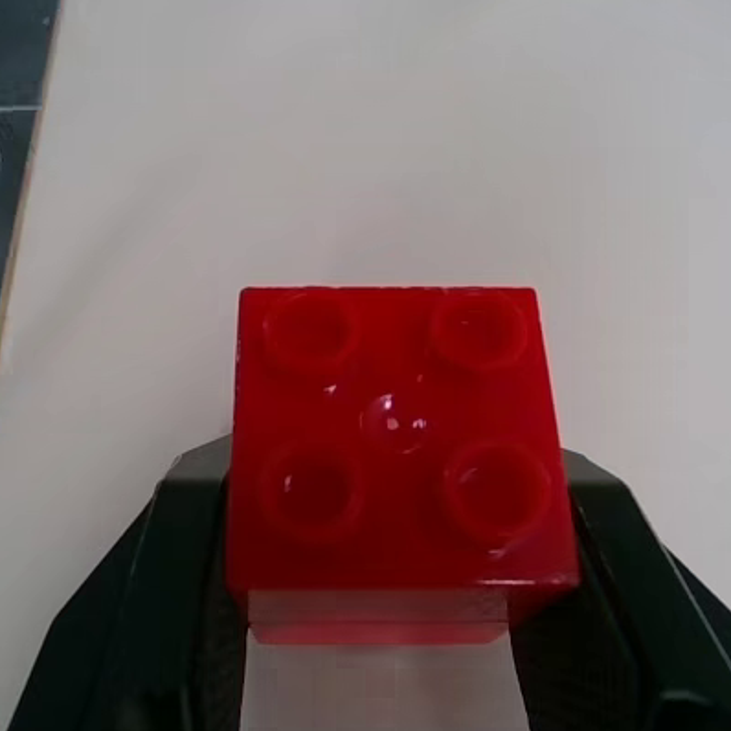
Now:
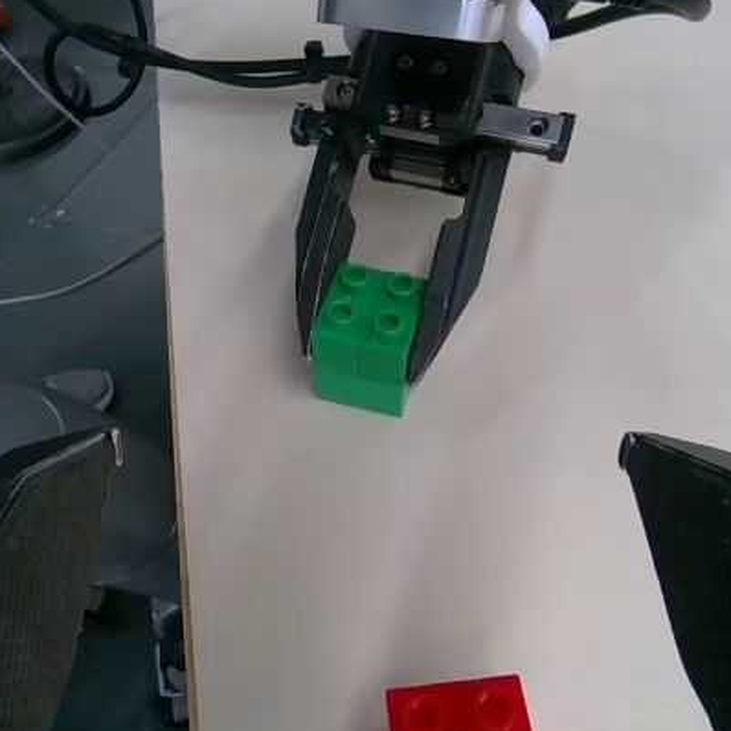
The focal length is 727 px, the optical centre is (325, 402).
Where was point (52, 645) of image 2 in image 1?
on the gripper
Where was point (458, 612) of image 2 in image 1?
hidden
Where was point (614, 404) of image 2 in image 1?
[717, 78]
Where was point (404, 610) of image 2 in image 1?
hidden
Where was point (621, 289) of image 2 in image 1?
out of view
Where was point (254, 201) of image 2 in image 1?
out of view
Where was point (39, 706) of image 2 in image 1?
on the gripper
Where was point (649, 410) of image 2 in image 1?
out of view
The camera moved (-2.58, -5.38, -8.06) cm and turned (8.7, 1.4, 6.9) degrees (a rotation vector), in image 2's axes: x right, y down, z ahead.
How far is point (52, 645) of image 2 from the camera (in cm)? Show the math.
Match in image 1: it moves with the camera, so can't triangulate
Depth by eye ≈ 7.7 cm
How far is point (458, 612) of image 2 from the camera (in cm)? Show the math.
Match in image 1: hidden, so can't triangulate
Depth by eye ≈ 20.5 cm
